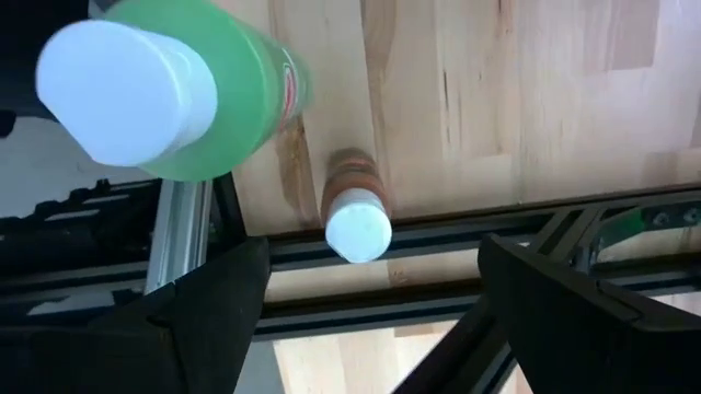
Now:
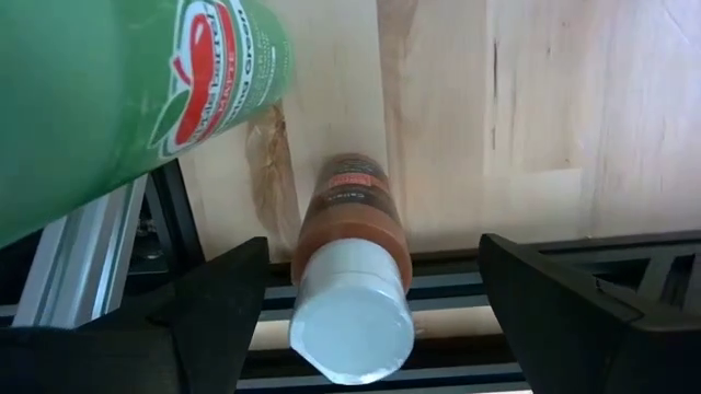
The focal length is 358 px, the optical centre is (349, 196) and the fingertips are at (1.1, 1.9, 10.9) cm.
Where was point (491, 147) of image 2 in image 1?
[447, 141]
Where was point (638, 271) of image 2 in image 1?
[545, 221]
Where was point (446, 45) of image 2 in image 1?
[411, 74]
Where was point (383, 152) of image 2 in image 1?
[373, 147]
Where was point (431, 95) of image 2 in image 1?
[403, 107]
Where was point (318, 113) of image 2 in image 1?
[328, 121]
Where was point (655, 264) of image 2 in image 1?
[557, 216]
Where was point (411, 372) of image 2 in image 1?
[398, 306]
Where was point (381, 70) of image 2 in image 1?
[369, 92]
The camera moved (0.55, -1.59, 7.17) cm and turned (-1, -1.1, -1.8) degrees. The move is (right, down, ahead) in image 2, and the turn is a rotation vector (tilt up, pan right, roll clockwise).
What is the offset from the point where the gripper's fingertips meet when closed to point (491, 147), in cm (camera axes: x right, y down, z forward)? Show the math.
Match in image 1: (447, 141)
Lens distortion: small
With the camera's turn undone = (447, 141) rotated by (1, 1.1, 1.8) degrees = (457, 138)
Parallax in x = 457 - 491 = -34 px
Pixels from centre = 457 - 349 = 108 px
Depth = (focal length * move right - pixels from centre * move ahead) / parallax = (358 * 0.55 - 108 * 7.17) / (-34) = (196.9 - 774.36) / (-34) = -577.46 / (-34) = 17.0 cm
Right of the camera = (x - centre x) * depth / focal length = (491 - 349) * 17.0 / 358 = 6.7 cm
Down from the camera = (y - centre y) * depth / focal length = (147 - 196) * 17.0 / 358 = -2.3 cm
Offset = (right, down, depth) - fingertips = (6.7, -2.3, 17.0) - (1.1, 1.9, 10.9) = (5.6, -4.2, 6.1) cm
Between the fingers? no
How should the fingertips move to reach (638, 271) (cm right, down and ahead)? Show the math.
Match in image 1: (545, 221)
Lens distortion: small
With the camera's turn undone = (545, 221) rotated by (1, 1.1, 1.8) degrees = (553, 221)
Parallax in x = 553 - 638 = -85 px
Pixels from centre = 553 - 349 = 204 px
Depth = (focal length * move right - pixels from centre * move ahead) / parallax = (358 * 0.55 - 204 * 7.17) / (-85) = (196.9 - 1462.68) / (-85) = -1265.78 / (-85) = 14.9 cm
Right of the camera ~ 12.2 cm
Down from the camera ~ 3.2 cm
Offset = (right, down, depth) - fingertips = (12.2, 3.2, 14.9) - (1.1, 1.9, 10.9) = (11.1, 1.3, 4.0) cm
Between the fingers? no
